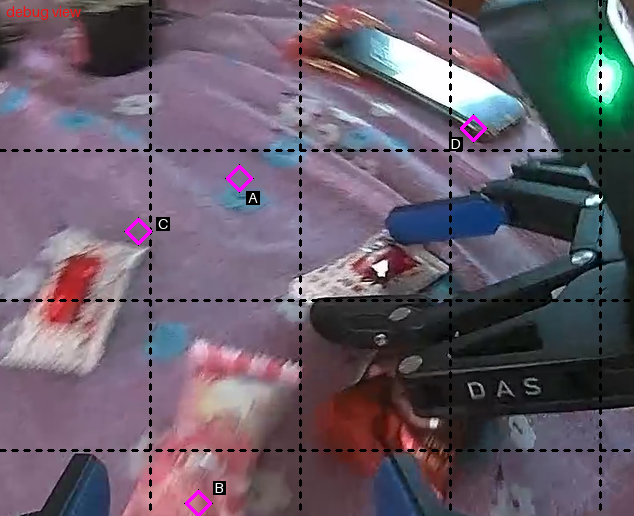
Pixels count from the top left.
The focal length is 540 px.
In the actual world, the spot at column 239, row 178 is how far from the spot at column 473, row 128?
Just about 0.171 meters.
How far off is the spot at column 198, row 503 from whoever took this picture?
The depth is 0.138 meters.
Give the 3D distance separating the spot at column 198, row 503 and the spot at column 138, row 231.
Estimated: 0.144 meters.
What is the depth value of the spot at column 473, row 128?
Maybe 0.355 meters.
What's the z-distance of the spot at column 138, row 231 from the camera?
Depth: 0.246 meters.
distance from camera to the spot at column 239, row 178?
The depth is 0.284 meters.
